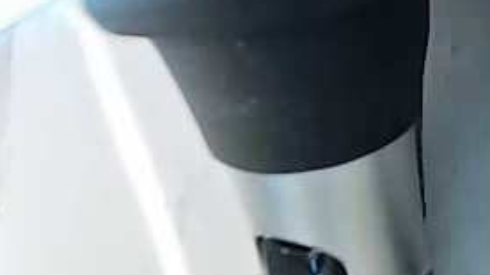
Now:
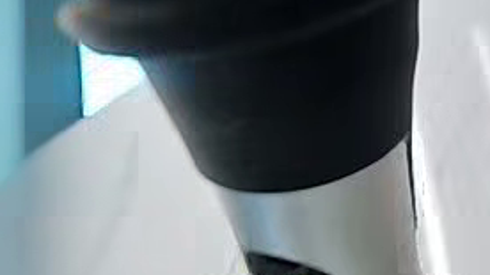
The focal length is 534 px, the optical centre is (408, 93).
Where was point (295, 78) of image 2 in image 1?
on the gripper
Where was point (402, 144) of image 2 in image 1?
on the gripper
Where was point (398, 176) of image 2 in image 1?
on the gripper
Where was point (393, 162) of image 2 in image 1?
on the gripper
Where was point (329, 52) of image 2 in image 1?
on the gripper
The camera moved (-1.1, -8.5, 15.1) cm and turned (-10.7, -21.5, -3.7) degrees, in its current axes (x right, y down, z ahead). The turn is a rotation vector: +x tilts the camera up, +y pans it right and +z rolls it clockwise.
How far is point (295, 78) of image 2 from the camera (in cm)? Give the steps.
In image 1: it moves with the camera, so can't triangulate
Depth ≈ 5.1 cm
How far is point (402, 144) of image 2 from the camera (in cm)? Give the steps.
In image 1: it moves with the camera, so can't triangulate
Depth ≈ 7.0 cm
